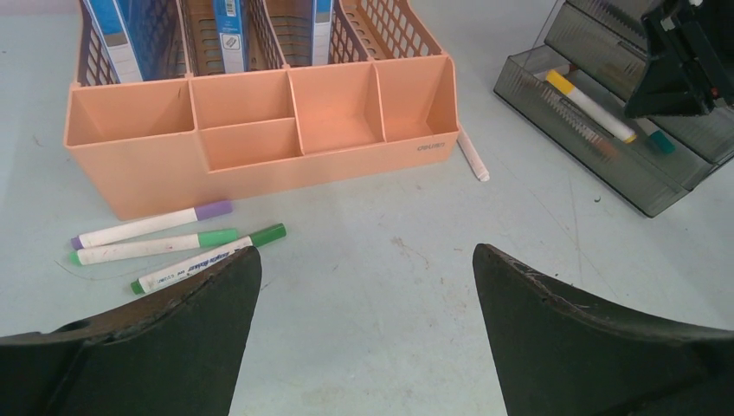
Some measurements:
- The white marker seen at (128, 250): left or right of the hand?
- left
- In gripper-forward terms, how far away is the white marker seen at (128, 250) from the tips?
- 7.9 centimetres
